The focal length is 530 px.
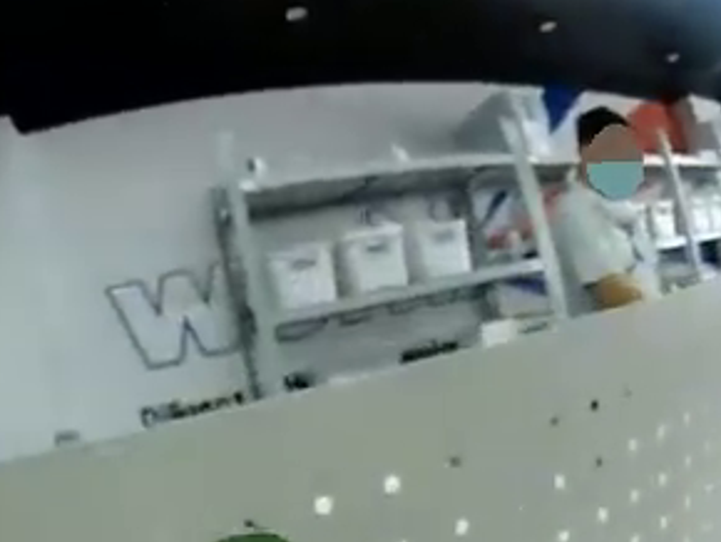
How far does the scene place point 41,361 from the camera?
204.1cm

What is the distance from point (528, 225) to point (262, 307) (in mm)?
1630

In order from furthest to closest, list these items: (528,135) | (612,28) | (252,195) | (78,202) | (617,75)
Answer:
(617,75), (612,28), (528,135), (78,202), (252,195)

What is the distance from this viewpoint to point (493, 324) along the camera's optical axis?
2.998m

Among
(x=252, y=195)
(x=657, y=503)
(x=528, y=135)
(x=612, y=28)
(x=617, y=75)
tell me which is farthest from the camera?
(x=617, y=75)

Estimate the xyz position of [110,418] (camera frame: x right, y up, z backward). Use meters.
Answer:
(-1.184, -0.692, -2.240)

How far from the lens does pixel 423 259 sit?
2328 mm

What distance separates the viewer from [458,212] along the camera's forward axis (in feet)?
10.505

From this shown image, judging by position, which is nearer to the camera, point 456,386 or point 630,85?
point 456,386

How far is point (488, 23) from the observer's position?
2812 millimetres

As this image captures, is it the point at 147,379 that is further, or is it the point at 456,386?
the point at 147,379

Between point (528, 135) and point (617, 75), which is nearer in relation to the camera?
point (528, 135)

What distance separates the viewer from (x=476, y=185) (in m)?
3.137

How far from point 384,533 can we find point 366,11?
273.6cm

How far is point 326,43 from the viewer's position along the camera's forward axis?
2.658m

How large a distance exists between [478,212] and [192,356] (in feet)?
6.159

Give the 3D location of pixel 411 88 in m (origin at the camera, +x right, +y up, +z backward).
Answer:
(0.357, 1.160, -3.218)

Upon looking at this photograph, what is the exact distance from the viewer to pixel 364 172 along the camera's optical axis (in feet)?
7.766

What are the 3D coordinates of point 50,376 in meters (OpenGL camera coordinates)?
(-1.405, -0.455, -2.076)

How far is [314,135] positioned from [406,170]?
2.320 ft

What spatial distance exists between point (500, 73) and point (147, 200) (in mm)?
2419

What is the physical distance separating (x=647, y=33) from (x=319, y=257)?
10.029ft

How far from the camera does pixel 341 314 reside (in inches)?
93.35
